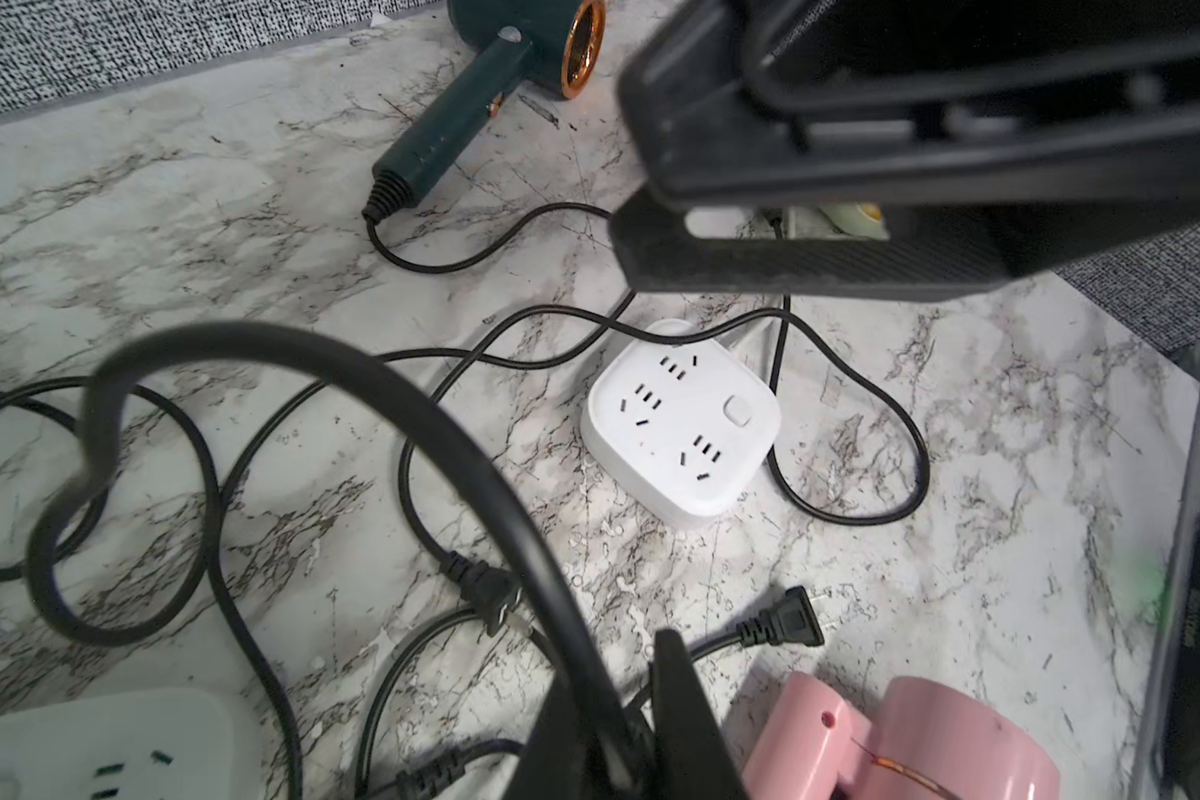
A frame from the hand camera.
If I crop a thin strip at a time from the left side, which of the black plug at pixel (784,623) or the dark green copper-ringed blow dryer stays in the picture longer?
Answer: the black plug
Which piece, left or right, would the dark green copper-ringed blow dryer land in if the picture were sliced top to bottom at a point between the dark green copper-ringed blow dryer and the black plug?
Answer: left
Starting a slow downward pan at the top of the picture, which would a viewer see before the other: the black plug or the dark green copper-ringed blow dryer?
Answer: the dark green copper-ringed blow dryer
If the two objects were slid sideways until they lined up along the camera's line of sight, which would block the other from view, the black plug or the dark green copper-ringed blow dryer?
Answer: the black plug
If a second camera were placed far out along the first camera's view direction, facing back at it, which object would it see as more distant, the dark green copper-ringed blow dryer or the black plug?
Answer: the black plug
